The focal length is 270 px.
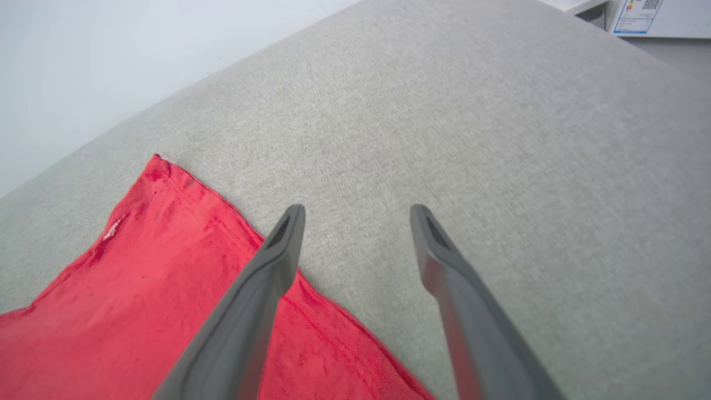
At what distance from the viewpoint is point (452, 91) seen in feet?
0.71

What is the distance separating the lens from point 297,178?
0.21 metres

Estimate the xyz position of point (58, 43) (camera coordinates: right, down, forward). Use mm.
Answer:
(-538, -279, 460)

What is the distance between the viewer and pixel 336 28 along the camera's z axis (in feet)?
1.15

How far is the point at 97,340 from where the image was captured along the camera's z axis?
0.18 m

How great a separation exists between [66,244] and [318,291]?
275mm

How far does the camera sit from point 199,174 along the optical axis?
0.25m

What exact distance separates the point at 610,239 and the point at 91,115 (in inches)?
33.16

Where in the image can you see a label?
(639, 13)

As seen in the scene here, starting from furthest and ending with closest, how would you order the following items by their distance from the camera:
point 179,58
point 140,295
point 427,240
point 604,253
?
point 179,58 > point 140,295 > point 604,253 > point 427,240

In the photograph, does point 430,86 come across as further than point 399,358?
Yes

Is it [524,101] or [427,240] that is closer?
[427,240]

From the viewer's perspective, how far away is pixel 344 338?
146 mm

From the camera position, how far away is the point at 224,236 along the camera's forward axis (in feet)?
0.64

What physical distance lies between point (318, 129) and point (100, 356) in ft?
0.73

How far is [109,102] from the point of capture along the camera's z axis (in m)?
0.56

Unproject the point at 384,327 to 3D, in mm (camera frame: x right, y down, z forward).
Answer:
(16, 70, 147)

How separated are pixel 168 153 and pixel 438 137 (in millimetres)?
275
